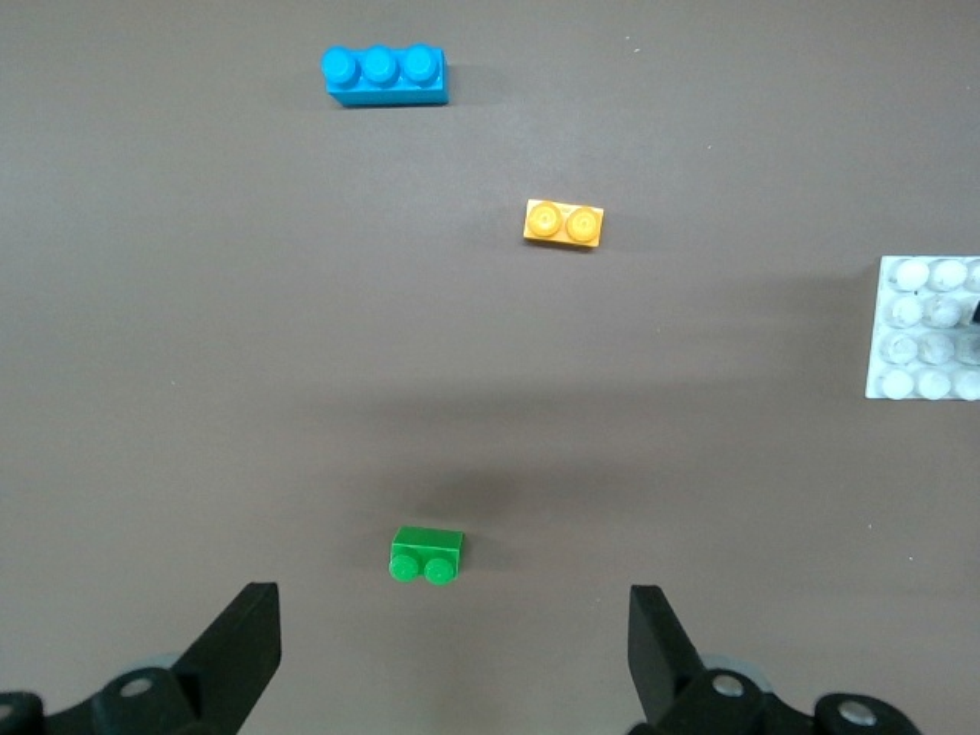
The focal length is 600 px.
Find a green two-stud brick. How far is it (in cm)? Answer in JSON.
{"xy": [426, 555], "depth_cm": 54.5}
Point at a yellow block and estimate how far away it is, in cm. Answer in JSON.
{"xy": [564, 224], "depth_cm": 48.1}
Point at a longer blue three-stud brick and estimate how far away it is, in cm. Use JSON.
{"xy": [385, 72], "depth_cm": 45.8}
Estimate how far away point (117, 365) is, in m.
0.560
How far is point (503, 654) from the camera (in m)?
0.603
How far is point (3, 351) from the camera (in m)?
0.562
